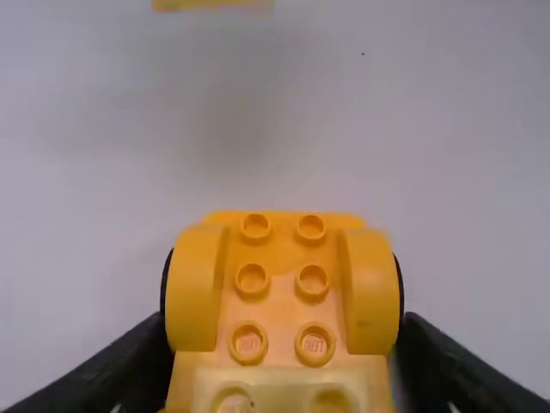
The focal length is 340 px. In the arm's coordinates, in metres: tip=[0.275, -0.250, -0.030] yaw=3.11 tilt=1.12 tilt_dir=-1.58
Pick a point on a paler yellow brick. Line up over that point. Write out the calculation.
Paler yellow brick: pixel (280, 388)
Spot straight below the gripper: (284, 331)
Offset right in the picture ≈ 0.000 m
Offset up in the picture ≈ -0.017 m
Picture right, in the arm's axes = (cos(yaw), sin(yaw)) = (cos(3.11), sin(3.11)) = (-1.000, 0.032)
Picture up, in the arm's axes = (-sin(yaw), cos(yaw)) = (-0.032, -1.000)
Move = offset right × picture right + offset up × picture up = 0.000 × (-1.000, 0.032) + (-0.017) × (-0.032, -1.000) = (0.001, 0.017) m
Goal = tip + move = (0.275, -0.250) + (0.001, 0.017) = (0.276, -0.233) m
Length of the move = √(0.001² + 0.017²) = 0.017 m
Lined up already (within 0.02 m)? 0.017 < 0.02, so yes
